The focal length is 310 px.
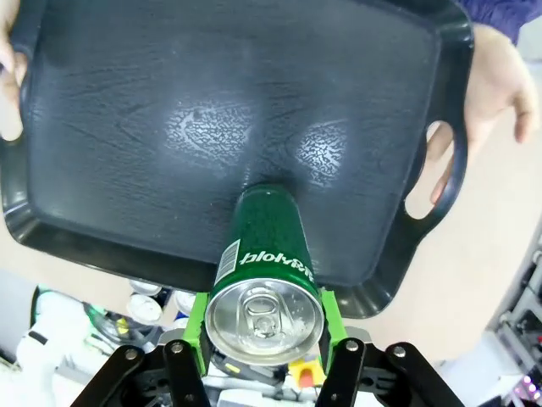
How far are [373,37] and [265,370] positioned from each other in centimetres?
76.0

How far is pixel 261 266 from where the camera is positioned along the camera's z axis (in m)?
0.118

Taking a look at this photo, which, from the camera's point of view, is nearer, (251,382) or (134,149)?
(134,149)

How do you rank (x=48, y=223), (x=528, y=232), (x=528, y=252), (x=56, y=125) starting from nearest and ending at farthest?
(x=56, y=125) → (x=48, y=223) → (x=528, y=232) → (x=528, y=252)

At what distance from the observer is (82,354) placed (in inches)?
26.92

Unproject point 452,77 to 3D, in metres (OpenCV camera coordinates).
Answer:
(0.156, -0.115, 0.218)

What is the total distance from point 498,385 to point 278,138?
198.3 centimetres

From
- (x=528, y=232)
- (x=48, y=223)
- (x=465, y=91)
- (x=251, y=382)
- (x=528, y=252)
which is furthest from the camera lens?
(x=528, y=252)

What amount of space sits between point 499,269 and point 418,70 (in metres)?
0.471

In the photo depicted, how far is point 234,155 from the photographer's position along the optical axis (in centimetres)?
26.3

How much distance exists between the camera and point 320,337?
11.5 cm

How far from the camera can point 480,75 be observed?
0.638 ft

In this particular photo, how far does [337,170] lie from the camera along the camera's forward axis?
0.881 feet

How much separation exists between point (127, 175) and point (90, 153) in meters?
0.045

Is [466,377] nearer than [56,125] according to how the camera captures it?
No

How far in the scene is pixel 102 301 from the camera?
21.10 inches

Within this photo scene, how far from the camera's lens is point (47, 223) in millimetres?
282

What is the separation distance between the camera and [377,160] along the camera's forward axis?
265 mm

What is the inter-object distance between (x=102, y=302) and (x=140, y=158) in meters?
0.421

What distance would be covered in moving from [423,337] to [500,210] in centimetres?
29.5

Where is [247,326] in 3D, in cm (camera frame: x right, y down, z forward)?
(-0.9, 4.5, 11.4)

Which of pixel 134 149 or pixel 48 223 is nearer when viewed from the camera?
pixel 134 149

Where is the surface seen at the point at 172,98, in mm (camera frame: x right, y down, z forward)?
(-85, -95, 243)
